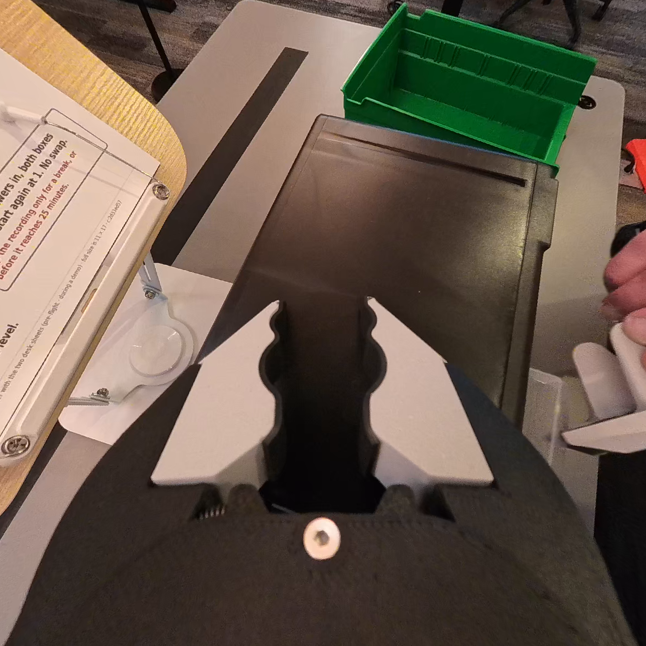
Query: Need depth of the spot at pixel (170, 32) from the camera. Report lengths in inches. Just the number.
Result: 68
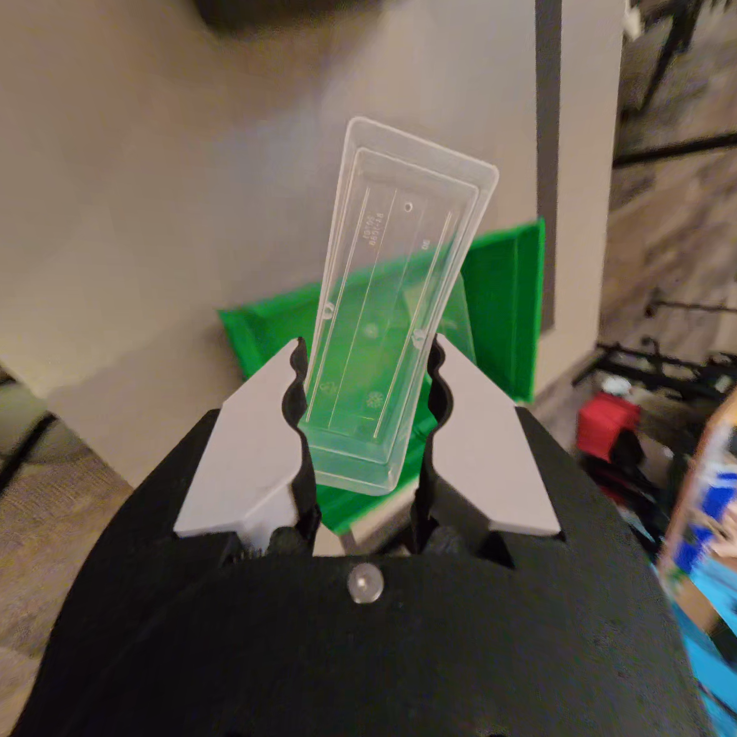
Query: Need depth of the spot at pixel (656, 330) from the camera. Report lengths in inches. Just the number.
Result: 105
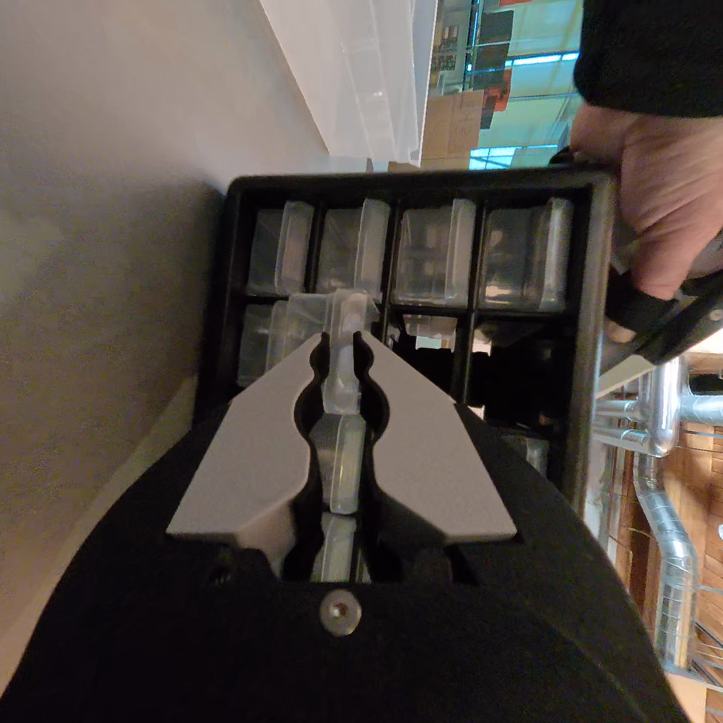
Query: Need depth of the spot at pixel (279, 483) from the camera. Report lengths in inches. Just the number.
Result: 3
